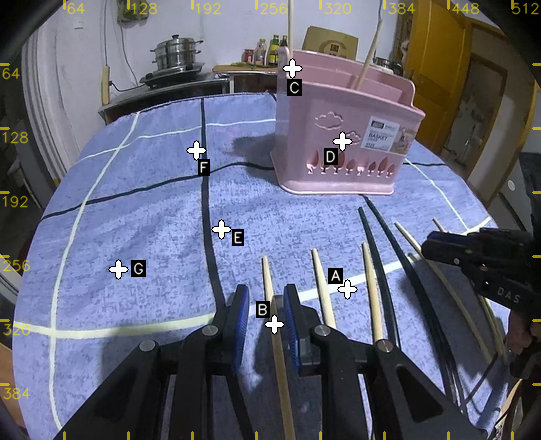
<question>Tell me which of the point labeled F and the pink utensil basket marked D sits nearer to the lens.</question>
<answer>pink utensil basket marked D</answer>
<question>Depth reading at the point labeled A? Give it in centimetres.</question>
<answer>14</answer>
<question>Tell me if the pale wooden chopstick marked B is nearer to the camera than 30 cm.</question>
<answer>yes</answer>
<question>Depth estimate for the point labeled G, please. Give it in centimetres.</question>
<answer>13</answer>
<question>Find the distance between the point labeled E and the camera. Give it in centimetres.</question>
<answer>16</answer>
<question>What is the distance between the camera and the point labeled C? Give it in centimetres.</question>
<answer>14</answer>
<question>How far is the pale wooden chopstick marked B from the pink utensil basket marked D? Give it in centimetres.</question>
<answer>16</answer>
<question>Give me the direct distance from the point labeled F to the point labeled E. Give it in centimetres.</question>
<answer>15</answer>
